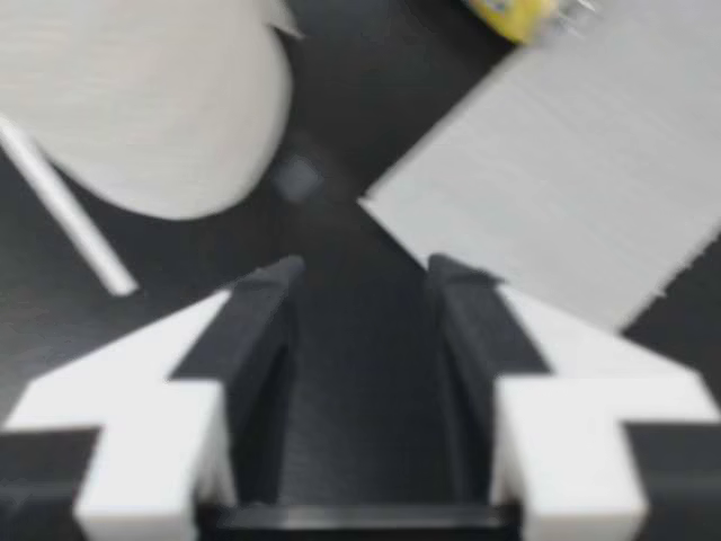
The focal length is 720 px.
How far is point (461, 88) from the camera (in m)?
0.387
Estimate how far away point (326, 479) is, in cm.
33.8
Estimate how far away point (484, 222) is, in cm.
36.0
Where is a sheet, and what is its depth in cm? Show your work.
Pixel: (575, 192)
Opposite edges: (504, 63), (690, 259)
Apparent size = √((690 − 504)² + (259 − 63)²) = 270 px
Actual size ≈ 13.9 cm
Distance from the camera = focal length × actual size ÷ apparent size = 720 × 13.9 ÷ 270 = 37.1 cm
